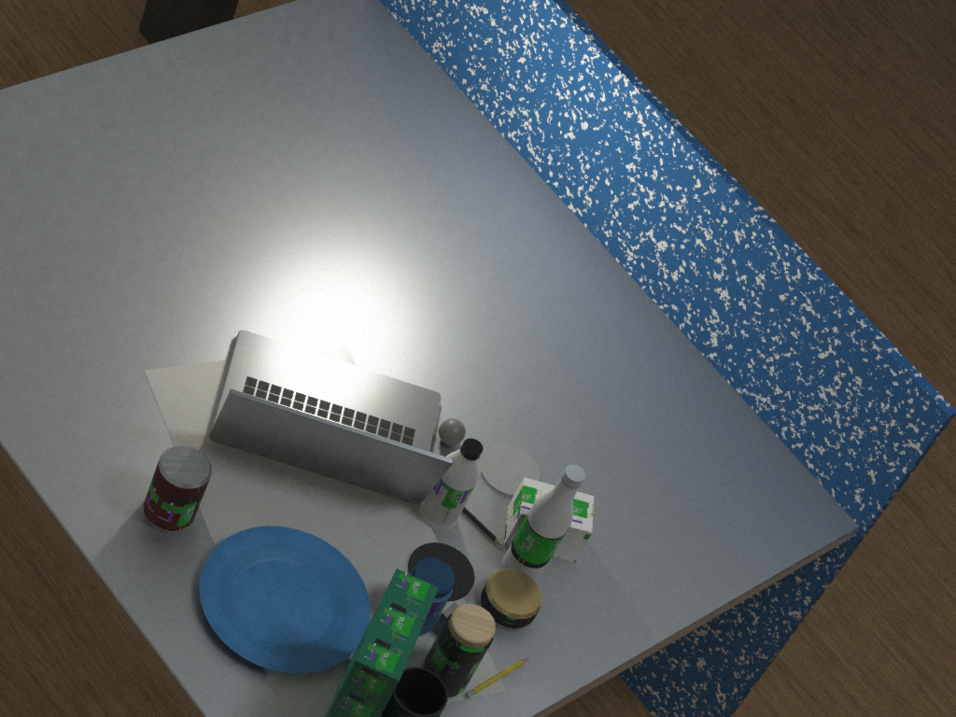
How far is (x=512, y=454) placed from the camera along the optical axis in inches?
141.68

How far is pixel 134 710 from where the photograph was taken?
12.963 ft

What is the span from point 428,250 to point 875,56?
7.518 ft

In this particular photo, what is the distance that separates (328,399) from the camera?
11.619ft

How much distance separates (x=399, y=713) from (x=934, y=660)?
5.713 feet

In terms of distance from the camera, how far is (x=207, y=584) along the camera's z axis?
3256 mm

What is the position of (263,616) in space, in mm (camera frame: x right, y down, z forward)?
(-294, 354, 3263)

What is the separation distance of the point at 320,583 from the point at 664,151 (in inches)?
37.16

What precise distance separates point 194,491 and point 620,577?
2.203 ft

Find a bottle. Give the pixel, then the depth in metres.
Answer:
(544, 526), 3.350 metres

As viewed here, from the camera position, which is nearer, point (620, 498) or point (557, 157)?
point (620, 498)

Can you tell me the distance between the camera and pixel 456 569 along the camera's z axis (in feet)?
11.225

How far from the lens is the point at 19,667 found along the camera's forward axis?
3.934 m

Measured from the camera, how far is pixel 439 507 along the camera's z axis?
342.6 centimetres

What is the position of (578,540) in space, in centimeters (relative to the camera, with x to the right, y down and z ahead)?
(14.6, 26.5, 346.5)

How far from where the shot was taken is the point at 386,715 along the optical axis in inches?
125.17

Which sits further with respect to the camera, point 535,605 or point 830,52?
point 830,52

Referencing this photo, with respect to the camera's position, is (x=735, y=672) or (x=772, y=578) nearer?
(x=772, y=578)
